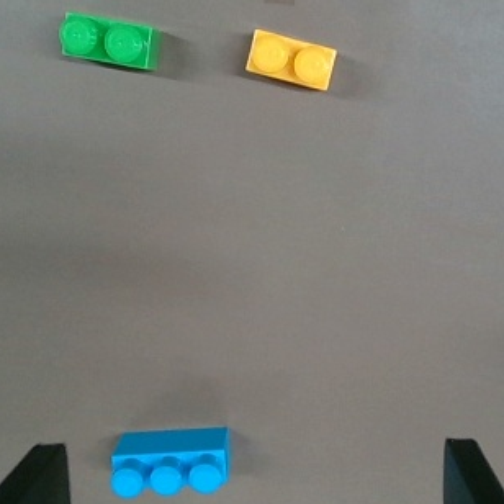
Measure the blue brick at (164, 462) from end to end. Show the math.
Actual size: about 9.5 cm
Opposite edges: (112, 465), (228, 459)
Size in the image = sqrt((228 - 112)^2 + (465 - 459)^2) = 116 px
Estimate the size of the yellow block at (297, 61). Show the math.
Actual size: about 5.8 cm
Opposite edges: (251, 49), (330, 70)
Size in the image = sqrt((330 - 251)^2 + (70 - 49)^2) = 82 px
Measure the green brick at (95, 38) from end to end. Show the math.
Actual size: about 6.8 cm
Opposite edges: (59, 32), (157, 49)
Size in the image = sqrt((157 - 59)^2 + (49 - 32)^2) = 99 px
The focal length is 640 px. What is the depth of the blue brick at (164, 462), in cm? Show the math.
Distance = focal length * actual size / size in the image = 640 * 9.5 / 116 = 52.4 cm
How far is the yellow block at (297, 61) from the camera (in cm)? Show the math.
Distance = focal length * actual size / size in the image = 640 * 5.8 / 82 = 45.3 cm
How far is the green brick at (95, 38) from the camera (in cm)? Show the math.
Distance = focal length * actual size / size in the image = 640 * 6.8 / 99 = 44.0 cm
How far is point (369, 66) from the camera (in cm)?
50.2
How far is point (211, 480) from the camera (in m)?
0.513
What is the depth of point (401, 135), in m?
0.514
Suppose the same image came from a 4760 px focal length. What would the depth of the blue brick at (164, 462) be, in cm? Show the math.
Distance = focal length * actual size / size in the image = 4760 * 9.5 / 116 = 389.8 cm
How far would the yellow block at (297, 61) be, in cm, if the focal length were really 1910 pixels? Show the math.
Distance = focal length * actual size / size in the image = 1910 * 5.8 / 82 = 135.1 cm
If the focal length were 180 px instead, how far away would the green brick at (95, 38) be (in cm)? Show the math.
Distance = focal length * actual size / size in the image = 180 * 6.8 / 99 = 12.4 cm
